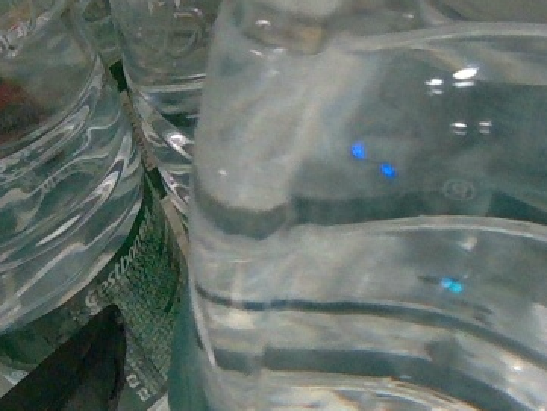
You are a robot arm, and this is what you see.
Farther one, the surface at (94, 331) or the surface at (141, 252)?
(A) the surface at (94, 331) (B) the surface at (141, 252)
(B)

Farther one, the surface at (0, 282) or the surface at (21, 395)?
(A) the surface at (0, 282) (B) the surface at (21, 395)
(A)

Farther one, the surface at (109, 273) or the surface at (85, 364)?
(A) the surface at (85, 364) (B) the surface at (109, 273)
(B)

